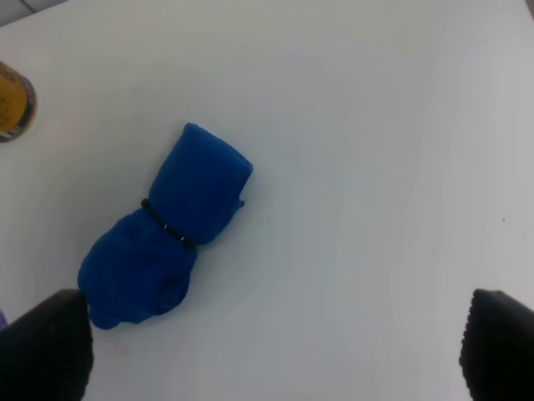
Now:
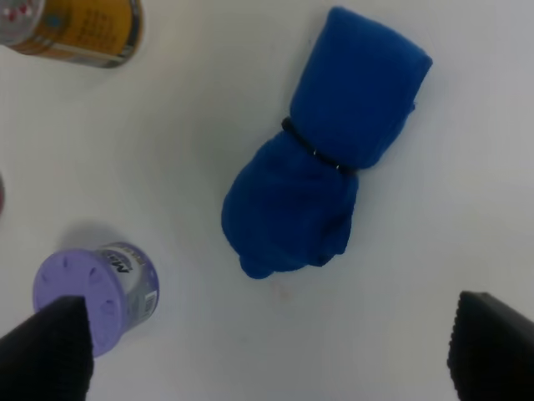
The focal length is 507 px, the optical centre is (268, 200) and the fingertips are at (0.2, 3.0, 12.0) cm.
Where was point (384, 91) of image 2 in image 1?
[218, 185]
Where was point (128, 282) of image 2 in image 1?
out of view
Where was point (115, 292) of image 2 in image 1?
out of view
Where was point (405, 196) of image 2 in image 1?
[233, 271]
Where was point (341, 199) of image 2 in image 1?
[182, 264]
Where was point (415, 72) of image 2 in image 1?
[240, 174]
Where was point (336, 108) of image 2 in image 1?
[183, 193]
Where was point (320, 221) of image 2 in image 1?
[163, 278]
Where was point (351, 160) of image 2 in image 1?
[192, 234]
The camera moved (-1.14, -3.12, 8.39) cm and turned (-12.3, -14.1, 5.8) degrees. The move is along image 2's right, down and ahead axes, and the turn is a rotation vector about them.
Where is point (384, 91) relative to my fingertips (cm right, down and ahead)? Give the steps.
Same point in image 1: (218, 185)
Lens distortion: small
With the camera's turn undone = (218, 185) rotated by (12.3, 14.1, -5.8) degrees = (337, 72)
Disparity in x = 337 − 384 = -47 px
Pixels from centre = 337 − 268 = 69 px
Depth = (focal length × move right − pixels from centre × move ahead) / disparity = (507 × (-1.14) − 69 × 8.39) / (-47) = (-577.98 − 578.91) / (-47) = -1156.89 / (-47) = 24.6 cm
Right of the camera = (x − centre x) × depth / focal length = (384 − 268) × 24.6 / 507 = 5.6 cm
Down from the camera = (y − centre y) × depth / focal length = (91 − 200) × 24.6 / 507 = -5.3 cm
From the fingertips = (right, down, depth) − fingertips = (5.6, -5.3, 24.6) − (0.2, 3.0, 12.0) = (5.4, -8.3, 12.6) cm
Between the fingers? no
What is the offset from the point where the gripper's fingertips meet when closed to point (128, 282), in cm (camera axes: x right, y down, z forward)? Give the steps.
Same point in image 1: out of view, so can't triangulate
Estimated depth ≈ 34.7 cm
Right of the camera = (x − centre x) × depth / focal length = (128 − 268) × 34.7 / 507 = -9.6 cm
Down from the camera = (y − centre y) × depth / focal length = (282 − 200) × 34.7 / 507 = 5.6 cm
From the fingertips = (right, down, depth) − fingertips = (-9.6, 5.6, 34.7) − (0.2, 3.0, 12.0) = (-9.8, 2.6, 22.7) cm
Between the fingers? no
